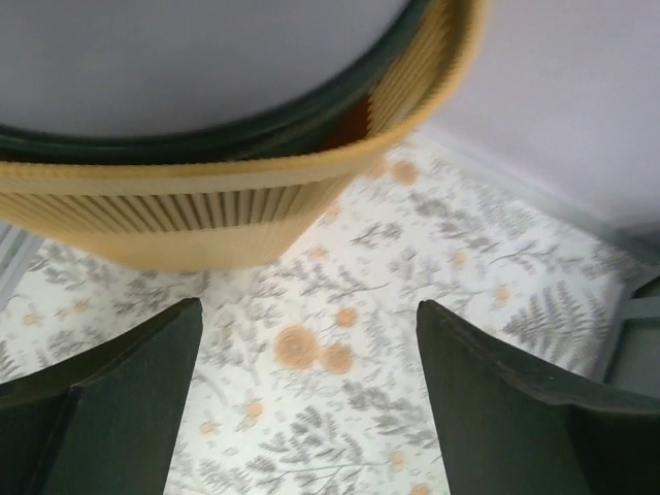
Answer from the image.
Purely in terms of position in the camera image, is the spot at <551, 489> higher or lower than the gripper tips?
lower
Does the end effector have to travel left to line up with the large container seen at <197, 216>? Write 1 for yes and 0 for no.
1
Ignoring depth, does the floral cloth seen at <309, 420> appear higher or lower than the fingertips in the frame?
lower
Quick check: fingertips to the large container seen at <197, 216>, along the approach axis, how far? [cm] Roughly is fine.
5 cm
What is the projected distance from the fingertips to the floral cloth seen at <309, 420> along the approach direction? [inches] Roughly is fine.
2 in
